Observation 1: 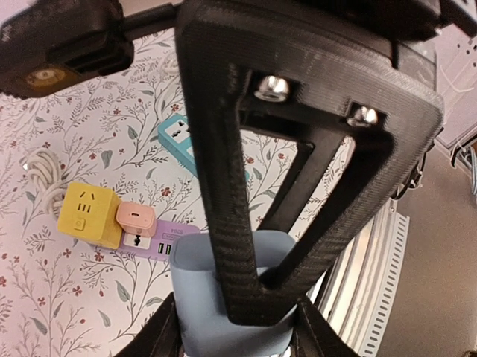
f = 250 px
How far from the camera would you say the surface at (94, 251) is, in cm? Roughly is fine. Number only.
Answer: 30
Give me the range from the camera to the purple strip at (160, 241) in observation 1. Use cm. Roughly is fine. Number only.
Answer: 30
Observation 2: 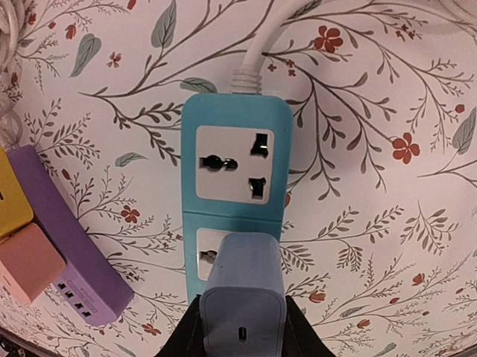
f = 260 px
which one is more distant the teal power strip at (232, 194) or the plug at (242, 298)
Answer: teal power strip
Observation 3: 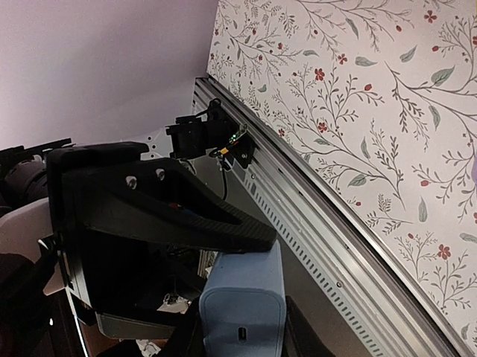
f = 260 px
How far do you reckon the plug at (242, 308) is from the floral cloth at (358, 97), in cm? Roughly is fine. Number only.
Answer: 30
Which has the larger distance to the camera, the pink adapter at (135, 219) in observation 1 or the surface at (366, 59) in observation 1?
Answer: pink adapter at (135, 219) in observation 1
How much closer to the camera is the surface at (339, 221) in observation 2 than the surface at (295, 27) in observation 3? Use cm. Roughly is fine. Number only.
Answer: 20
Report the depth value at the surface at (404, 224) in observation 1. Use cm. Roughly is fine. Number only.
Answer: 41
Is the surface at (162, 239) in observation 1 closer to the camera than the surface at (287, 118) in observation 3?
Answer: yep
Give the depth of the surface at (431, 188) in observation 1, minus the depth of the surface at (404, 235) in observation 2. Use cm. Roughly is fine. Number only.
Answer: 33
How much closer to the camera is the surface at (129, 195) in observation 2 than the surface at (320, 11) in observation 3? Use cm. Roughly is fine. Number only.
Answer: 14
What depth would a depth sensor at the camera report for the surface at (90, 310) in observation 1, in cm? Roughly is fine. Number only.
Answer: 26
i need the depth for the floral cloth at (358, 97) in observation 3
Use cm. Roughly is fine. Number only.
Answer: 29
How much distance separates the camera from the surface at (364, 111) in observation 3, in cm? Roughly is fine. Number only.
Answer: 29
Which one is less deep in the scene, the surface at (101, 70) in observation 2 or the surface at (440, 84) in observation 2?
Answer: surface at (440, 84) in observation 2
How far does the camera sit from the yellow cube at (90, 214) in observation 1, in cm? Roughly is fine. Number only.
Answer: 24
